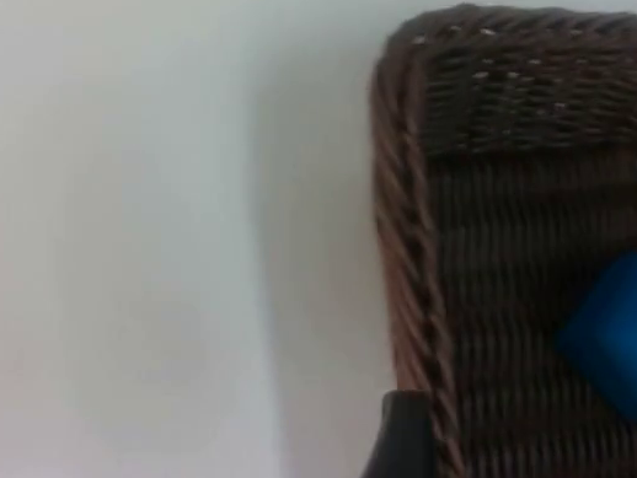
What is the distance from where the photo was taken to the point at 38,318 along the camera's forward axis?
0.888 feet

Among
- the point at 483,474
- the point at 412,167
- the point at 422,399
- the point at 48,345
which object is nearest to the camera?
the point at 422,399

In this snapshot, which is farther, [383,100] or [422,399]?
[383,100]

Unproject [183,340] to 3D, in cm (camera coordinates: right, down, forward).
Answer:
(-5.0, 3.8, 28.3)

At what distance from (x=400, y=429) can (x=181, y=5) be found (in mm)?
230

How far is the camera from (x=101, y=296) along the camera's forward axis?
0.911 feet

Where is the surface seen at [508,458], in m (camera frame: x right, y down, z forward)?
(0.075, 0.087, 0.299)

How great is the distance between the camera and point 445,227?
1.019 feet

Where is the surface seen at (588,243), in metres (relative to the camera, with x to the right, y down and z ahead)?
(0.120, 0.002, 0.332)

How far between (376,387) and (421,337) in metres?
0.073

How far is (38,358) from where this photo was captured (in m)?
0.268

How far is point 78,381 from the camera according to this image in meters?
0.270

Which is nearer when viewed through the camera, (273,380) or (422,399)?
(422,399)

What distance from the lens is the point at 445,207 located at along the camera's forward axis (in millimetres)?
313

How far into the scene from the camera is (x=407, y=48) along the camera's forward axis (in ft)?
0.824

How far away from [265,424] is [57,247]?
3.94 inches

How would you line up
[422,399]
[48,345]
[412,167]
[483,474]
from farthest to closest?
[483,474]
[48,345]
[412,167]
[422,399]

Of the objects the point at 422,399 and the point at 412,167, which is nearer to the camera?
the point at 422,399

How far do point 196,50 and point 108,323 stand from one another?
0.113 metres

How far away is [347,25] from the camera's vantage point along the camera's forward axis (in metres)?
0.328

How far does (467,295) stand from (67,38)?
18.7cm

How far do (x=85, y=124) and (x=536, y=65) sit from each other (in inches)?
6.71

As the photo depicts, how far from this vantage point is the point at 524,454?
0.990 feet
